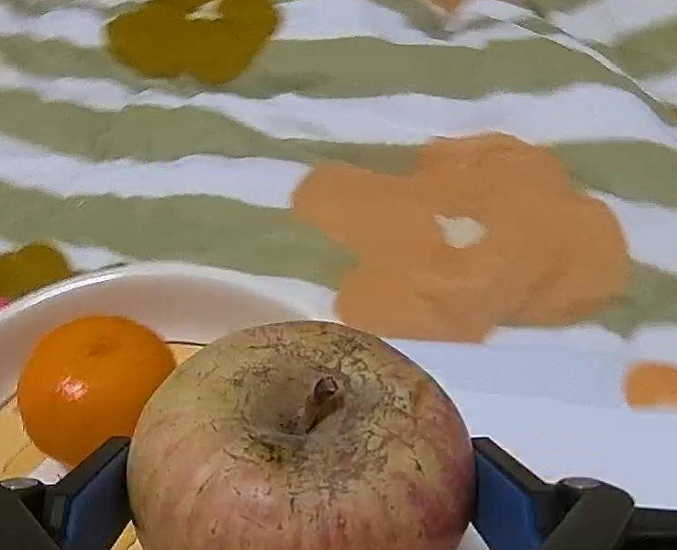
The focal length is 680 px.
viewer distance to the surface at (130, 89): 75.5 cm
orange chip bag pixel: Not found
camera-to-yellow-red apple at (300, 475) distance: 10.6 cm
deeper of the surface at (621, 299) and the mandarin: The surface at (621, 299)
